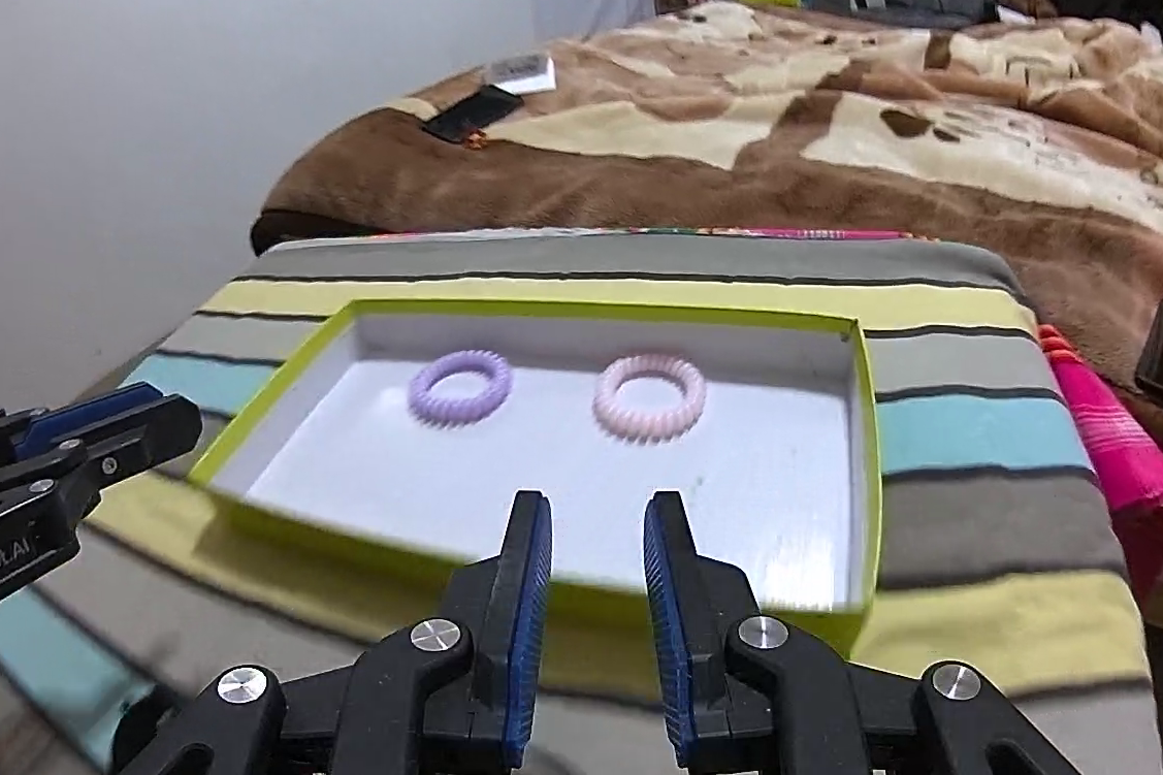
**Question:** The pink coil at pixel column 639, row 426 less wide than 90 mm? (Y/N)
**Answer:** Y

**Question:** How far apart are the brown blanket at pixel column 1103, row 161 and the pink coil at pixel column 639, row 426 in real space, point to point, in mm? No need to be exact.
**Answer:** 792

